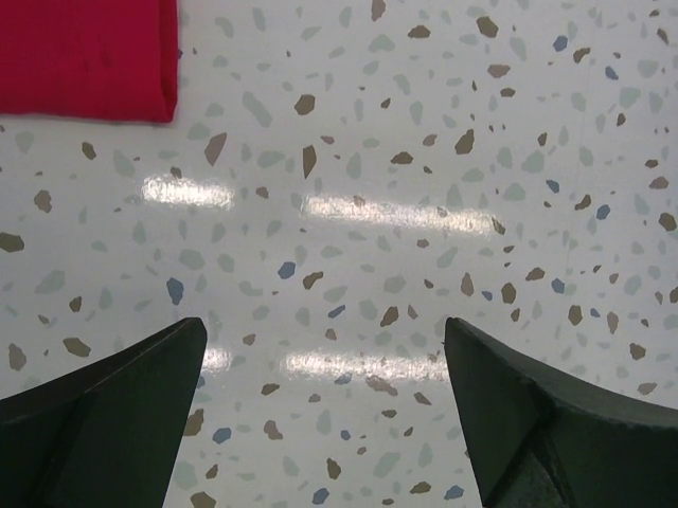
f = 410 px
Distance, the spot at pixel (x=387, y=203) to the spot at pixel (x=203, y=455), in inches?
approx 10.1 inches
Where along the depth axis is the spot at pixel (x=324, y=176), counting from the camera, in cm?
That's 33.9 centimeters.
